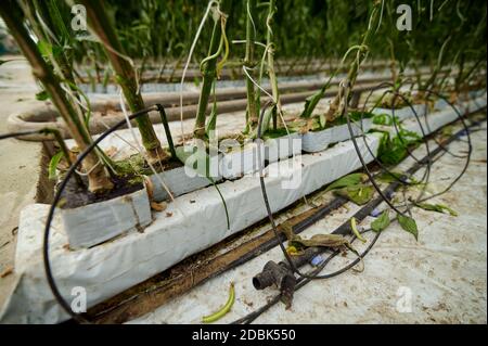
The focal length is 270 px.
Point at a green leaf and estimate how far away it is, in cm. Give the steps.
Position in the image: (436, 208)
Edge pixels: (414, 203), (457, 213)
Apparent size = √((457 − 414)² + (213 − 203)²) = 44 px
True size ≈ 8.7 cm
Distance from the camera = focal length × true size ÷ apparent size = 270 × 8.7 ÷ 44 = 53.4 cm
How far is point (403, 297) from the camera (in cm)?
37.7
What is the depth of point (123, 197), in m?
0.318
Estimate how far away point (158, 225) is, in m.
0.346
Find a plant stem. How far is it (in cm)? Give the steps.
Position in the image: (207, 80)
Edge pixels: (197, 138), (219, 18)
Apparent size = √((219 − 197)² + (138 − 18)²) = 122 px
True size ≈ 16.3 cm
Distance from the camera = focal length × true size ÷ apparent size = 270 × 16.3 ÷ 122 = 36.1 cm
